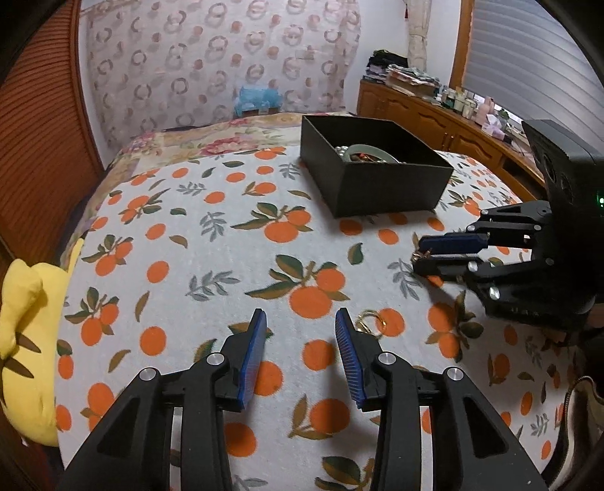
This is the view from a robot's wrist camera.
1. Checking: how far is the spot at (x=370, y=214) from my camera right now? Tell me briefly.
Roughly 21.0 centimetres from the viewpoint.
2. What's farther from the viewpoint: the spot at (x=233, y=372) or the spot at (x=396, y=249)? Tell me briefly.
The spot at (x=396, y=249).
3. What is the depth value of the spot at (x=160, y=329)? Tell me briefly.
Around 12.8 centimetres.
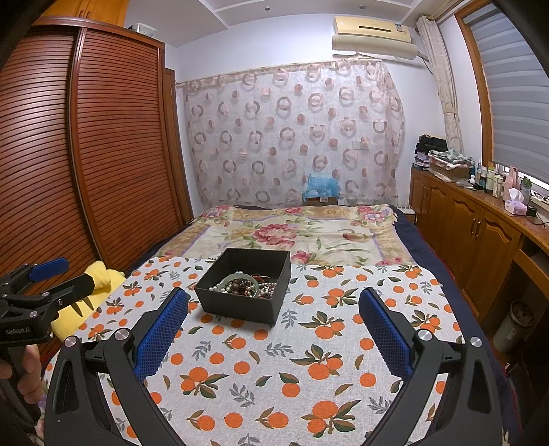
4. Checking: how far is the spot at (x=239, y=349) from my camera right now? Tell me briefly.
Roughly 26.2 centimetres from the viewpoint.
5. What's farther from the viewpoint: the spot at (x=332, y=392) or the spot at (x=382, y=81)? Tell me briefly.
The spot at (x=382, y=81).
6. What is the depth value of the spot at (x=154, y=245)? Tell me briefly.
Around 109.9 centimetres.
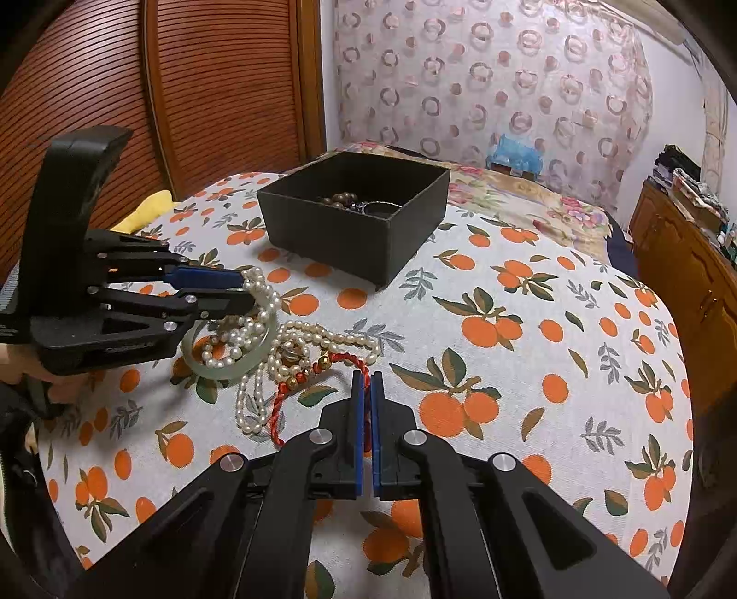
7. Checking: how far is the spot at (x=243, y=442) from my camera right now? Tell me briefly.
Roughly 13.2 centimetres from the viewpoint.
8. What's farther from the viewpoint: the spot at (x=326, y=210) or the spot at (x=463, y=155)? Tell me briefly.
The spot at (x=463, y=155).
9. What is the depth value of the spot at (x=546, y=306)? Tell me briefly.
Around 19.2 centimetres.
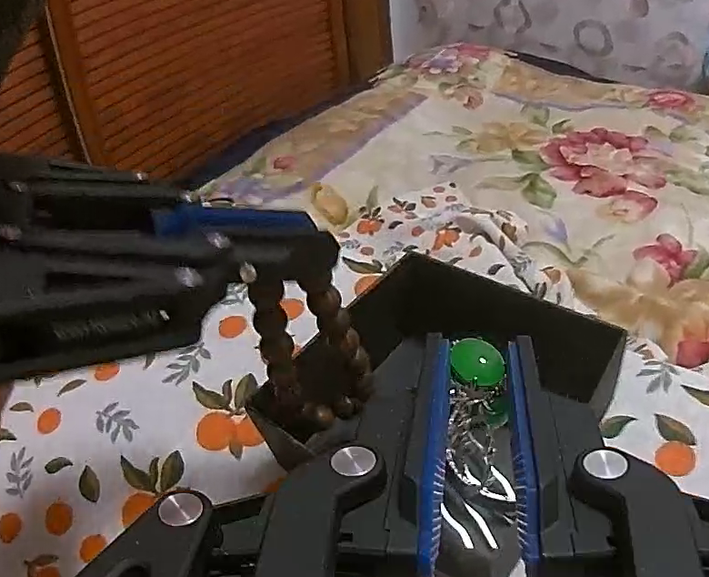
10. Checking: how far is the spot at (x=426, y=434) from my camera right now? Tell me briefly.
Roughly 9.3 centimetres from the viewpoint.
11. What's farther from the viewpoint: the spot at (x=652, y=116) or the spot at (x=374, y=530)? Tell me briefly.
The spot at (x=652, y=116).
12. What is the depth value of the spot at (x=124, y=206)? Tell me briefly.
Around 18.2 centimetres.
